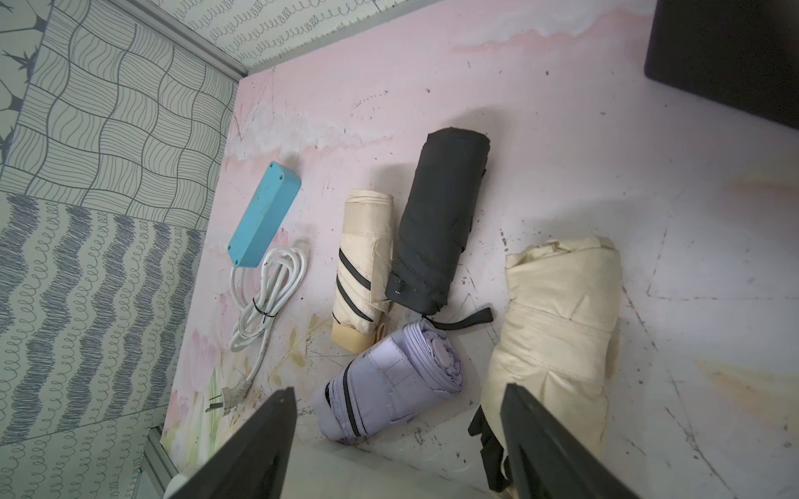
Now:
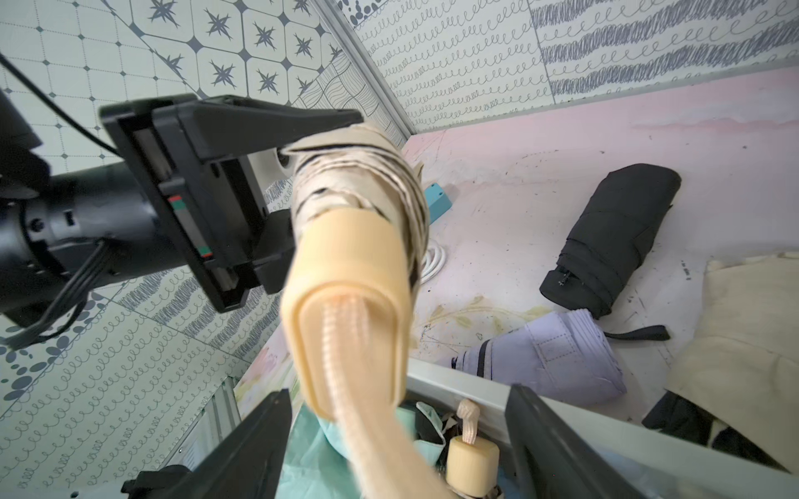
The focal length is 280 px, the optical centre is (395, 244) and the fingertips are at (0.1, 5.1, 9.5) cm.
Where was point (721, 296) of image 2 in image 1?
[514, 301]
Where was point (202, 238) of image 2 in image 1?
out of view
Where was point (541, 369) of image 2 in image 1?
[391, 393]
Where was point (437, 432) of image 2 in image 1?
out of view
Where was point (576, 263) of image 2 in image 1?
[405, 269]
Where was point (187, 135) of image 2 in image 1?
out of view
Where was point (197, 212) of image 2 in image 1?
out of view
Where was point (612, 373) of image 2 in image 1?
[445, 383]
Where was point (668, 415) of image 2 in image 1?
[480, 428]
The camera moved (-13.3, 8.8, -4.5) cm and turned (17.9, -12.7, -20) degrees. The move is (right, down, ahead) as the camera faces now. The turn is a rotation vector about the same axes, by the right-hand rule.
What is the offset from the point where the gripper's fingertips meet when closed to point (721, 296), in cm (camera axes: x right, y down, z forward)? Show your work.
Same point in image 1: (514, 301)
Lens distortion: small
Corrected for the turn = (514, 301) rotated by (-17.9, 12.7, 20) degrees = (569, 481)
Shift in y = 481 - 296 = 185 px
Pixels from centre = 481 - 244 = 237 px
Depth = (focal length × move down - pixels from centre × move ahead) / shift = (280 × 8.8 - 237 × (-4.5)) / 185 = (2464 - (-1066.5)) / 185 = 3530.5 / 185 = 19.1 cm
Right of the camera ≈ 22.3 cm
Down from the camera ≈ 3.4 cm
From the fingertips = (right, down, depth) - fingertips = (22.3, 3.4, 19.1) - (0.1, 5.1, 9.5) = (22.2, -1.7, 9.6) cm
Between the fingers? no
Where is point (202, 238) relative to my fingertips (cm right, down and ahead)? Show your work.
Same point in image 1: out of view, so can't triangulate
Depth by eye ≈ 13.2 cm
Right of the camera = (x - centre x) × depth / focal length = (202 - 395) × 13.2 / 280 = -9.1 cm
Down from the camera = (y - centre y) × depth / focal length = (238 - 244) × 13.2 / 280 = -0.3 cm
From the fingertips = (right, down, depth) - fingertips = (-9.1, -0.3, 13.2) - (0.1, 5.1, 9.5) = (-9.2, -5.4, 3.7) cm
Between the fingers? no
